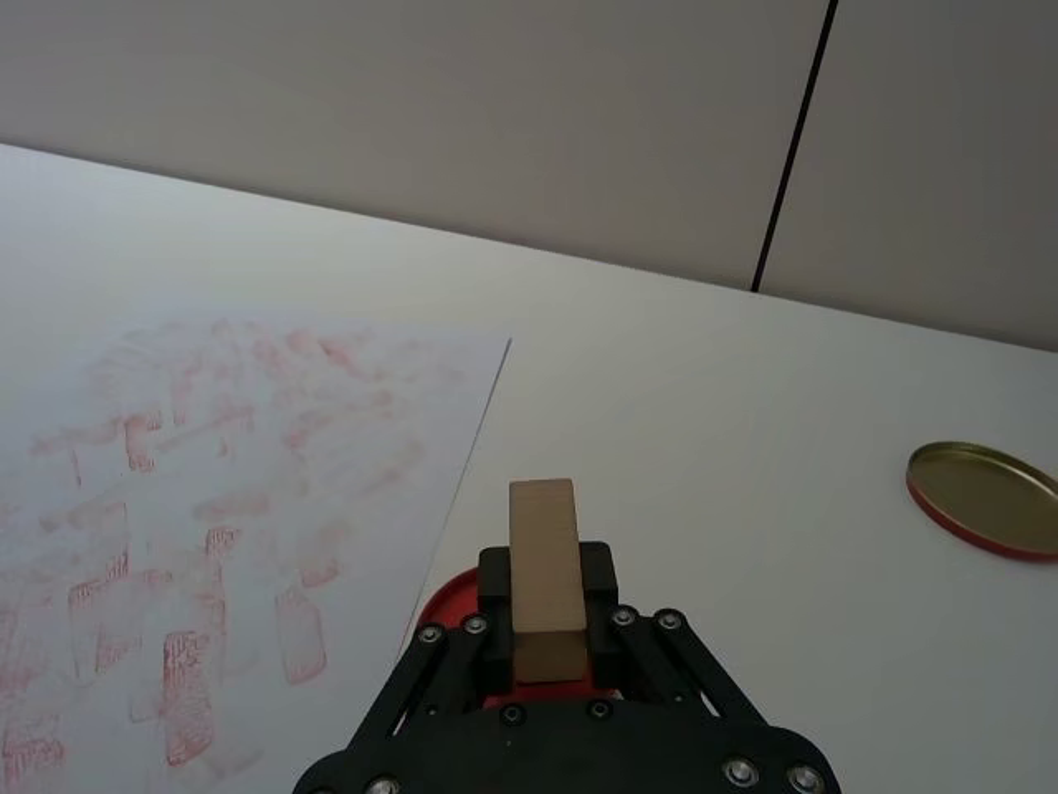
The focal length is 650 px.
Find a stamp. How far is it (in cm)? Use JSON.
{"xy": [546, 569], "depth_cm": 15.6}
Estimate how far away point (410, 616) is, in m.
0.222
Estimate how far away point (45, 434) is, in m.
0.272
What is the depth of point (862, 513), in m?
0.272
